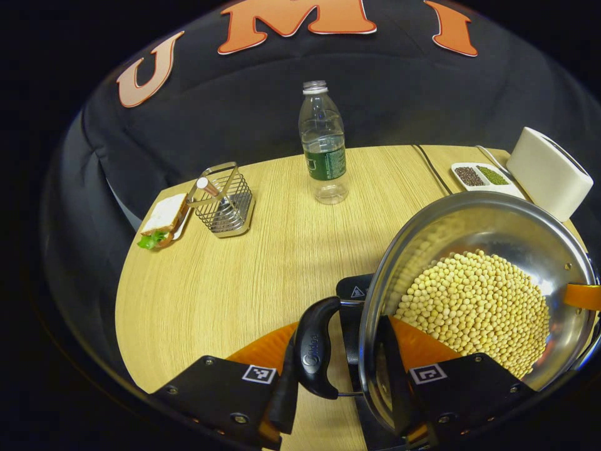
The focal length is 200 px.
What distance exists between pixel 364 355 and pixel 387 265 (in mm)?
64

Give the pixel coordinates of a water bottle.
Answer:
[323, 151]

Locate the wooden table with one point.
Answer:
(220, 282)

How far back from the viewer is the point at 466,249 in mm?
157

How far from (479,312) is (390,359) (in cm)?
12.9

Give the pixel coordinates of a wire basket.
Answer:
(220,200)

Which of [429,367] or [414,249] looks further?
[414,249]

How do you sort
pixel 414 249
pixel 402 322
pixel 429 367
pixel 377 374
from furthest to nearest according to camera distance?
pixel 414 249
pixel 402 322
pixel 377 374
pixel 429 367

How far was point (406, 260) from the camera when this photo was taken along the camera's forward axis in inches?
5.68

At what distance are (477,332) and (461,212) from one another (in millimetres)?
130

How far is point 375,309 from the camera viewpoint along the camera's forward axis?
10.0 centimetres

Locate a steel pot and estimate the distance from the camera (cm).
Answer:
(489, 226), 13.9 cm

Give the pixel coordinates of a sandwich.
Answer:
[161, 219]

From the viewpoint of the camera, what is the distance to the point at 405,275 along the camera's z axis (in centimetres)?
15.0

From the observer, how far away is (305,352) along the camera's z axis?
3.37 inches

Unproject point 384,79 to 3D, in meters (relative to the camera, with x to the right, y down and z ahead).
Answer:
(0.174, -0.405, 0.327)

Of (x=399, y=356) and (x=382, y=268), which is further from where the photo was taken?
(x=382, y=268)

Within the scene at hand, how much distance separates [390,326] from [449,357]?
4.9 centimetres

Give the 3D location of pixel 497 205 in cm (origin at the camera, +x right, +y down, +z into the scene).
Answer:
(18.5, -2.4, 12.1)

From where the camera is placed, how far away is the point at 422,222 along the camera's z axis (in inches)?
5.08

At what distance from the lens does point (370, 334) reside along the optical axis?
0.09 metres

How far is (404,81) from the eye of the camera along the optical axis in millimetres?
320
